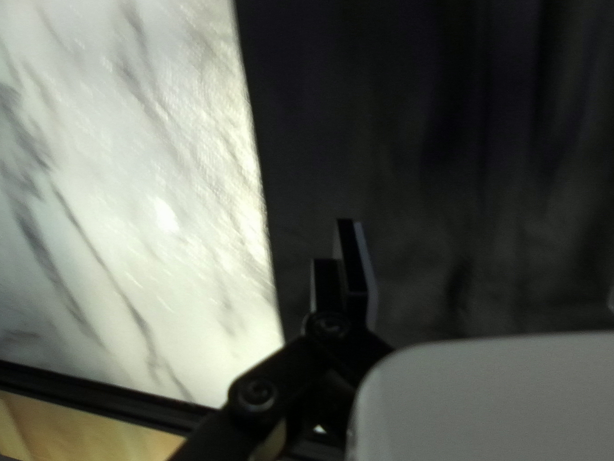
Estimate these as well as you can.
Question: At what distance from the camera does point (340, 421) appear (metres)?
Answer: 0.104 metres.

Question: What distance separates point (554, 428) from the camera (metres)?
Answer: 0.063 metres.

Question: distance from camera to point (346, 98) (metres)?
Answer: 0.195 metres.

